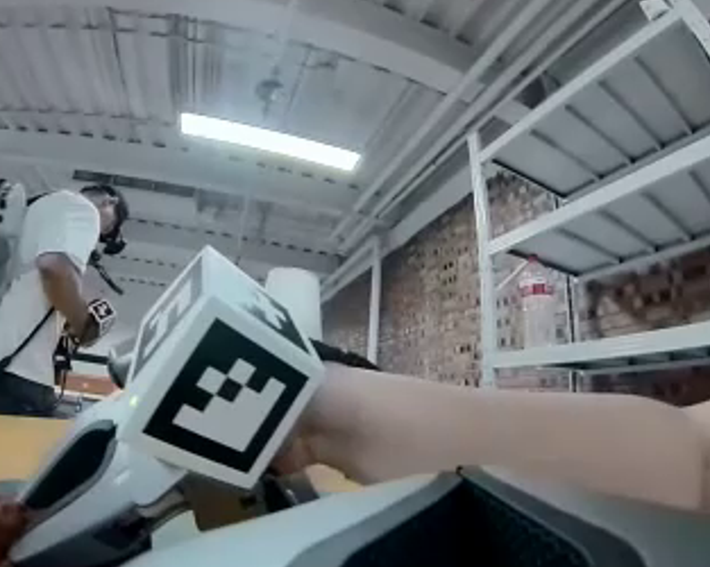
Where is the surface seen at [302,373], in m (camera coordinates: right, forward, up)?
(-0.022, 0.141, -0.038)

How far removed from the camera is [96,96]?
226.7cm

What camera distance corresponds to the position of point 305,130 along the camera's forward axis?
2785 mm

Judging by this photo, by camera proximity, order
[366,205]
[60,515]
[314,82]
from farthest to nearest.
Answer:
[366,205] → [314,82] → [60,515]

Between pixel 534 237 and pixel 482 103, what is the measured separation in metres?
1.308

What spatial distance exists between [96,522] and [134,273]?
4.759m

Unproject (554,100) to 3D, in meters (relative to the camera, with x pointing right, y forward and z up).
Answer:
(0.702, 1.052, 0.645)

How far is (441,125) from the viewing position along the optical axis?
2.420 m

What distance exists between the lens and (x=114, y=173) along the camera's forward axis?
279.5 cm

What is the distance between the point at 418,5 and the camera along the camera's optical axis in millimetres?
1703

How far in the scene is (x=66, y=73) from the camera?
1.976 m

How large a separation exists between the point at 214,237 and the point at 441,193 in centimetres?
286.5

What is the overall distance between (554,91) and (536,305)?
184.2cm

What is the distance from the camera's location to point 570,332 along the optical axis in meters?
1.438

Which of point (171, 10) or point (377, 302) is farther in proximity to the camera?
point (377, 302)

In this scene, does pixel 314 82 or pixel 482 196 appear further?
pixel 314 82

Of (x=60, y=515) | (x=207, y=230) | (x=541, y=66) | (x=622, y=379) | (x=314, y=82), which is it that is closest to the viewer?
(x=60, y=515)

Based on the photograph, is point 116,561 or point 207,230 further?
point 207,230

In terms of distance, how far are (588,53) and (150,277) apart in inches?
193.13

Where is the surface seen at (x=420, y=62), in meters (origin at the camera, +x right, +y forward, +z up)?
(0.374, 1.731, 1.229)

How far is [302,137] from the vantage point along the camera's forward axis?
202.1cm

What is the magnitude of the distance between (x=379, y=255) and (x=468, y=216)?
1.299 meters

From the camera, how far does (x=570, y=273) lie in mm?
1438
